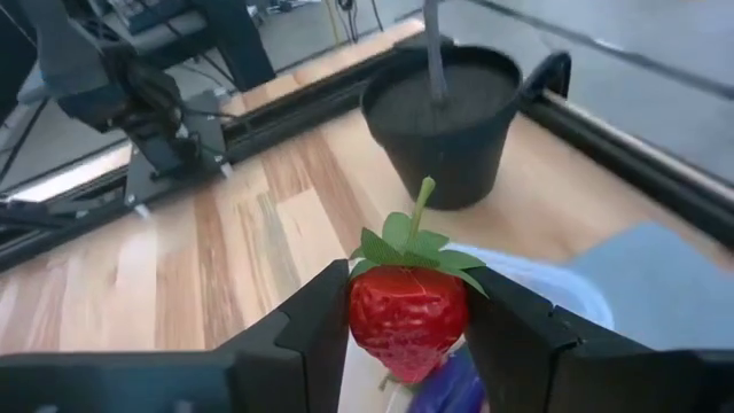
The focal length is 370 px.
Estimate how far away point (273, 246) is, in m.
0.349
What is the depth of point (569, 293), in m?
0.168
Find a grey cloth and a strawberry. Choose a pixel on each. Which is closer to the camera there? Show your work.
Grey cloth: at (666, 288), depth ≈ 22.0 cm
Strawberry: at (408, 313), depth ≈ 8.6 cm
Compare the depths: 8.6 < 22.0
Closer: strawberry
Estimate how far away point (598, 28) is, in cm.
213.2
